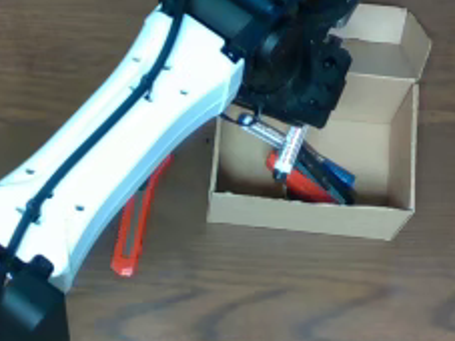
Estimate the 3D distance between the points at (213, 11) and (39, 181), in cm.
14.7
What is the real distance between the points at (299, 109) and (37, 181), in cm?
28.4
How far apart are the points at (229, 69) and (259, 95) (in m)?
0.17
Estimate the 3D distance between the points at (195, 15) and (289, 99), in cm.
18.8
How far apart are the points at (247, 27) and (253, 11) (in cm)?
1.2
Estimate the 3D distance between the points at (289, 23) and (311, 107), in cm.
15.7
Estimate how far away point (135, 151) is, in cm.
49.9
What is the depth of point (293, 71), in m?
0.67
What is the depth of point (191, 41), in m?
0.53
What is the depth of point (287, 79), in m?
0.67
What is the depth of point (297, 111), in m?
0.71
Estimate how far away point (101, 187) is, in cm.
48.8
